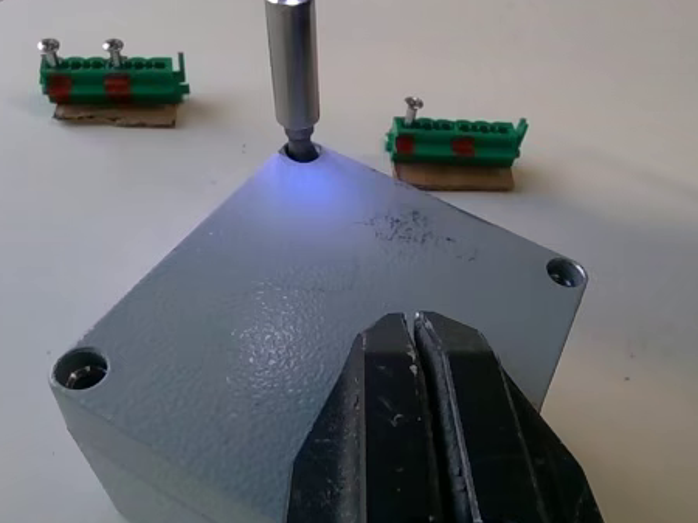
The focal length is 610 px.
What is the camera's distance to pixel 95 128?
0.217 m

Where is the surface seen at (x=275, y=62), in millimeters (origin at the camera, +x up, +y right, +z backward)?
(37, -14, -115)

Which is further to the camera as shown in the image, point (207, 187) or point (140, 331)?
point (207, 187)

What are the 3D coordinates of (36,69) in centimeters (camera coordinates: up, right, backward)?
(7.2, -11.7, -23.1)

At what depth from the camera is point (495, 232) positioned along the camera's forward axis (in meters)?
0.127

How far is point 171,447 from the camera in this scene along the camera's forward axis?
0.090 meters

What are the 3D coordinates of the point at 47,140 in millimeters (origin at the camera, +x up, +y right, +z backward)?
(41, -103, -210)

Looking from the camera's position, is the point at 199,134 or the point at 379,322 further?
the point at 199,134

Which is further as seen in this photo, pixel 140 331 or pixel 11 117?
pixel 11 117

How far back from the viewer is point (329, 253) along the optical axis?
0.119m

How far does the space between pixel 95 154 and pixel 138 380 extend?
0.137 metres

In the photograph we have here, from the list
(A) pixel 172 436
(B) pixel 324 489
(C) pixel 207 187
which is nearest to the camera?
(B) pixel 324 489

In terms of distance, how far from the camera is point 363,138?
0.234m

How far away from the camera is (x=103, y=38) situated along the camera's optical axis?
249 millimetres

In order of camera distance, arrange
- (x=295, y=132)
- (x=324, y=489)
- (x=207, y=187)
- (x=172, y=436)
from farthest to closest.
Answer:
(x=207, y=187), (x=295, y=132), (x=172, y=436), (x=324, y=489)

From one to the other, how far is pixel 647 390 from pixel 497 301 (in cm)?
9.7

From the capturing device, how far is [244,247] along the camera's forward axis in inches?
4.63

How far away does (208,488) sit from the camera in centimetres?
8.8

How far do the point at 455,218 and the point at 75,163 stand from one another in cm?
13.9

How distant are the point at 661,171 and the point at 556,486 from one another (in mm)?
222

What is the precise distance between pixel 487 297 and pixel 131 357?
6.2 cm

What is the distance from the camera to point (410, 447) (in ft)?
0.208

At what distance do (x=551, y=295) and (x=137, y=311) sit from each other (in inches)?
2.94
